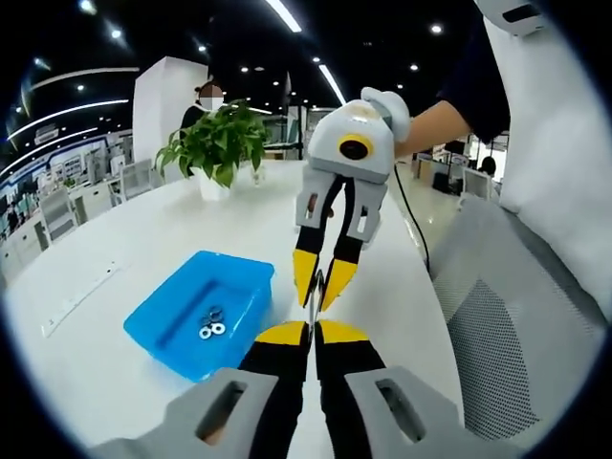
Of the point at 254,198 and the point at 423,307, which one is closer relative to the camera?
the point at 423,307

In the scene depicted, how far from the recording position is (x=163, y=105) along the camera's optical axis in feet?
6.47

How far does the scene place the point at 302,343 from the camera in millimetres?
83

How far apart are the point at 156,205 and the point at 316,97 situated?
17.333ft

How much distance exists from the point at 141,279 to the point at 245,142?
0.47 m

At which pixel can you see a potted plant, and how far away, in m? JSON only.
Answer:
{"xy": [217, 145], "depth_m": 0.506}

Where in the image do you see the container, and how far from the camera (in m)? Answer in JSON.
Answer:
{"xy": [158, 320], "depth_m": 0.170}

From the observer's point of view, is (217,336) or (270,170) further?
(270,170)

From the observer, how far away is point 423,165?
183.55 inches

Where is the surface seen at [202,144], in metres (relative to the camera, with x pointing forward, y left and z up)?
(0.500, 0.320, 0.253)

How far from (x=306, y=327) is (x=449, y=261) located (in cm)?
32.1

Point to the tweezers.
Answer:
(315, 299)

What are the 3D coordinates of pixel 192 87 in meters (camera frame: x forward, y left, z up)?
(2.339, 1.986, 2.411)

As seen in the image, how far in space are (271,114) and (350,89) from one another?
2194mm

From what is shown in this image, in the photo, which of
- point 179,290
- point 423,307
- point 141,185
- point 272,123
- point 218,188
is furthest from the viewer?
point 272,123

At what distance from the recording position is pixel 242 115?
1.830 feet

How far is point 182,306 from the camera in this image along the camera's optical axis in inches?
8.41

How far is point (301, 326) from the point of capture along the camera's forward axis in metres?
0.10

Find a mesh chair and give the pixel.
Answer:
(502, 330)

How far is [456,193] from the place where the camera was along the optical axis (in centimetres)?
407.9

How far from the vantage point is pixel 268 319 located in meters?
0.23
